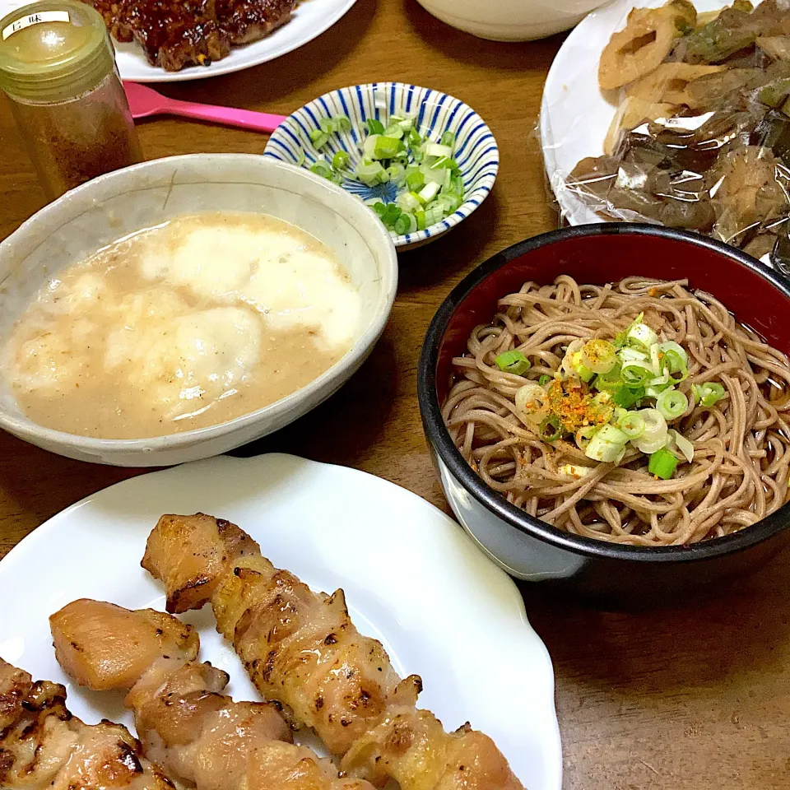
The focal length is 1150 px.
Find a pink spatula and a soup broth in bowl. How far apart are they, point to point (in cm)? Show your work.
Pink spatula: at (191, 109), depth ~ 54.9 cm
Soup broth in bowl: at (182, 328), depth ~ 43.5 cm
Gap across the image ~ 11.3 cm
Depth gap = 54.9 - 43.5 = 11.4 cm
Total distance = sqrt(gap across the image**2 + depth gap**2) = sqrt(11.3**2 + 11.4**2) = 16.1 cm
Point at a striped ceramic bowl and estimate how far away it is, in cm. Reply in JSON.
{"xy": [381, 109], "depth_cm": 53.4}
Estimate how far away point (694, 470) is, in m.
0.402
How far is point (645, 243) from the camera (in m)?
0.422
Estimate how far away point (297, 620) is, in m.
0.378
